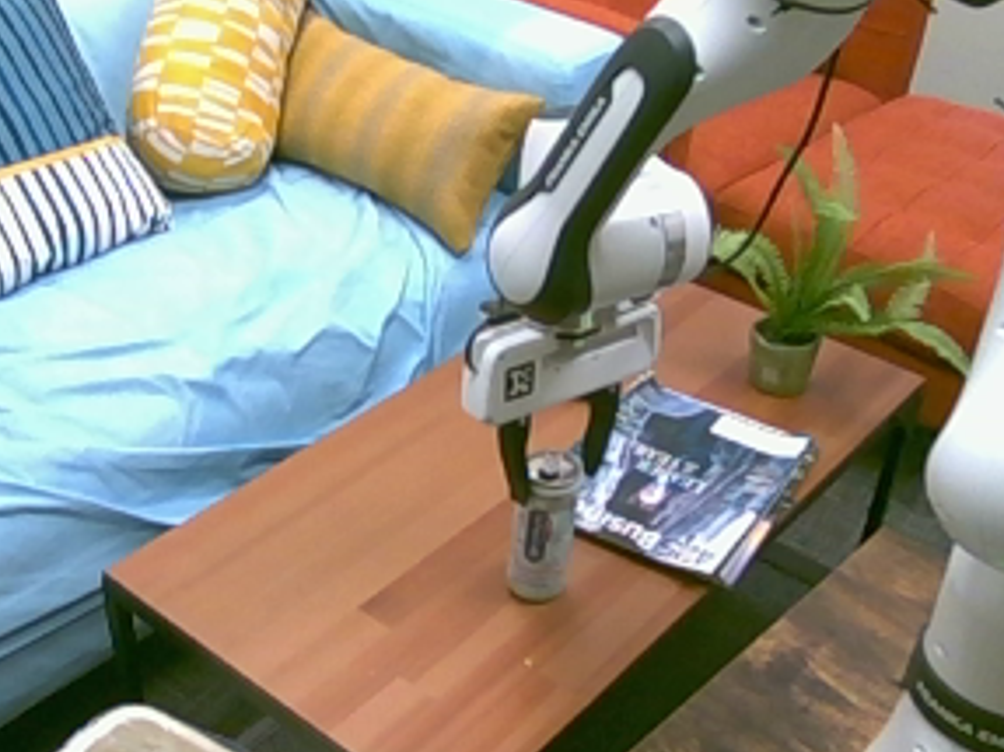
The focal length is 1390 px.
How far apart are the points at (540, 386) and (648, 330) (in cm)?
12.3
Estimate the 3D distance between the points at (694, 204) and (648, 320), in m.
0.195
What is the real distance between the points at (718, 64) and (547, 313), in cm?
22.0
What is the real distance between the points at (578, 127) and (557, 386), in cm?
30.3
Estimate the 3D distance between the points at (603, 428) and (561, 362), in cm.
10.5
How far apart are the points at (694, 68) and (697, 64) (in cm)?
0.3
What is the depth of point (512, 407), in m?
1.168
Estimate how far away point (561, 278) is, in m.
0.986
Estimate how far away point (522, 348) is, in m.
1.147
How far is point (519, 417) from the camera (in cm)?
118.8
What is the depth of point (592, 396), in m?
1.254
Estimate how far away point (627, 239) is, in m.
1.008
